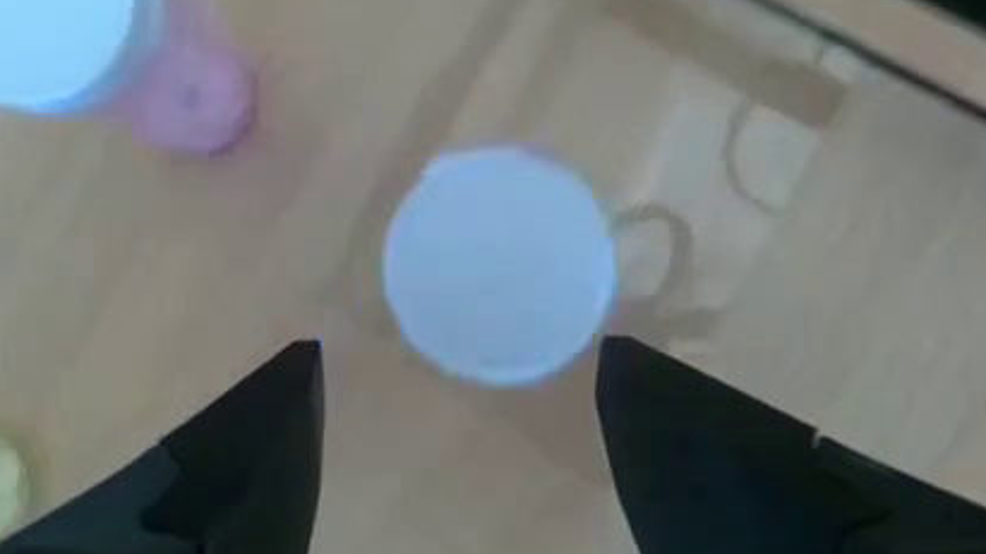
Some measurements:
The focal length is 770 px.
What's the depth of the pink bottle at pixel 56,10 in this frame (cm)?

9

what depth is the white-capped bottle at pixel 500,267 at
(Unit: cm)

8

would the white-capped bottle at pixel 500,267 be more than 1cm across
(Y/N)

Y

